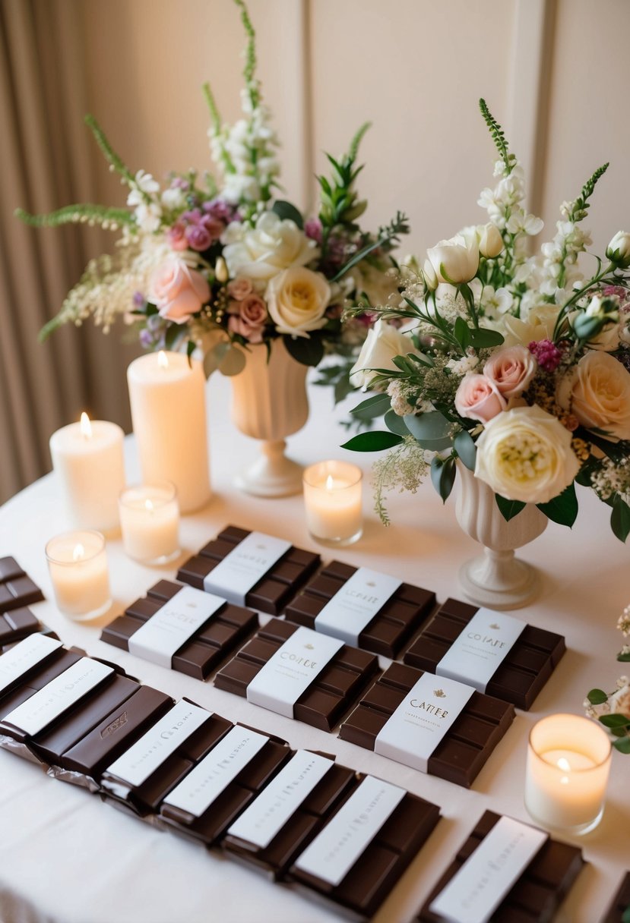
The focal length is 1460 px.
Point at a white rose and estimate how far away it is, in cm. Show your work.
Position in the image: (526, 455)
Edge pixels: (479, 437), (574, 474)
Size in the image = √((574 − 479)² + (474 − 437)²) = 102 px
Physical size ≈ 6.8 cm
Depth = focal length × physical size / size in the image = 1460 × 6.8 / 102 = 97.3 cm
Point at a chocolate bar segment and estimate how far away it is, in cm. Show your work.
Position in the image: (455, 739)
Edge pixels: (358, 706), (498, 741)
Size in the image = √((498 − 358)² + (741 − 706)²) = 144 px
Physical size ≈ 10.2 cm
Depth = focal length × physical size / size in the image = 1460 × 10.2 / 144 = 103.4 cm
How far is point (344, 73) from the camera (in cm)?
158.6
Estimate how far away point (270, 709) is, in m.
1.070
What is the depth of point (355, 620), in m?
1.133
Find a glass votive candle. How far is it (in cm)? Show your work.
Position in the image: (567, 773)
Edge pixels: (565, 833), (569, 714)
Size in the image = √((569 − 565)² + (833 − 714)²) = 119 px
Physical size ≈ 7.8 cm
Depth = focal length × physical size / size in the image = 1460 × 7.8 / 119 = 95.7 cm
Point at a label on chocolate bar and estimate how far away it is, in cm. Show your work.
Position in the image: (350, 831)
Edge pixels: (313, 874), (390, 783)
Size in the image = √((390 − 313)² + (874 − 783)²) = 119 px
Physical size ≈ 7.7 cm
Depth = focal length × physical size / size in the image = 1460 × 7.7 / 119 = 94.5 cm
